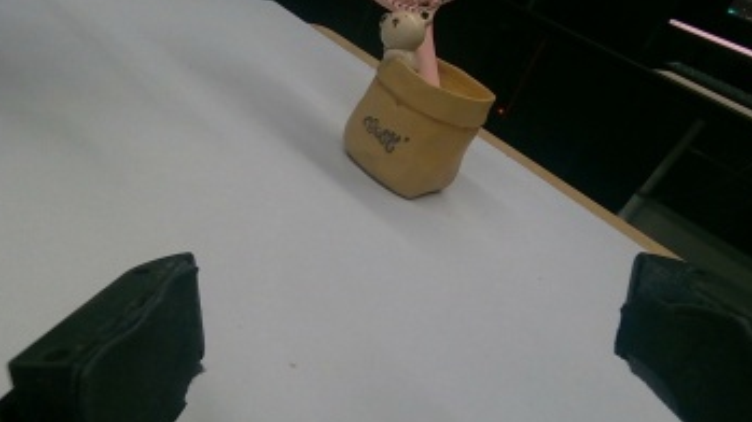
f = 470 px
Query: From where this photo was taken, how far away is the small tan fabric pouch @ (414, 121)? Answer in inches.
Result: 11.4
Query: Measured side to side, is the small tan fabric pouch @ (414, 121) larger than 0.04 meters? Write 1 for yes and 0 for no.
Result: 1
